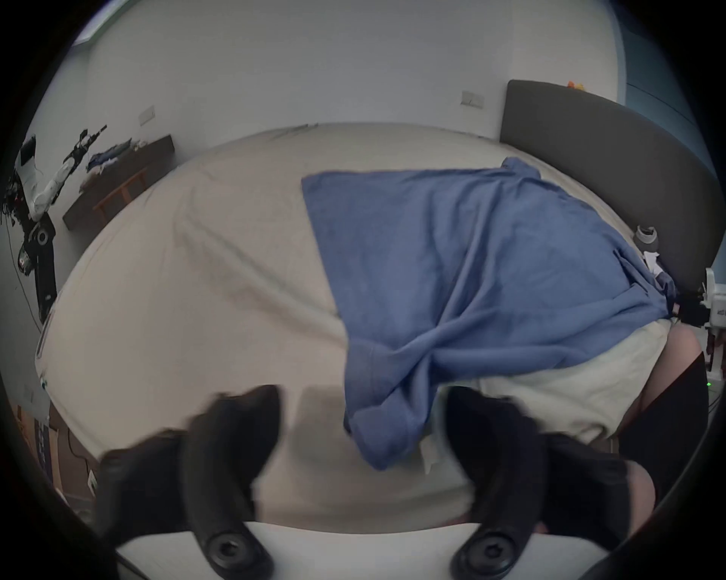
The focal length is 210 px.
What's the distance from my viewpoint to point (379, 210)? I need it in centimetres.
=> That's 24.2 centimetres.
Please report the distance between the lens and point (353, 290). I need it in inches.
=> The depth is 6.4 inches.
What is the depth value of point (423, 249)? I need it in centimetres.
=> Its depth is about 18.8 centimetres.
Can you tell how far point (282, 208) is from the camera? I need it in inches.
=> 9.9 inches, roughly.
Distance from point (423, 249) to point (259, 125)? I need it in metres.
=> approx 1.384 metres
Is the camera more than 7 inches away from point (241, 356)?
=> No.
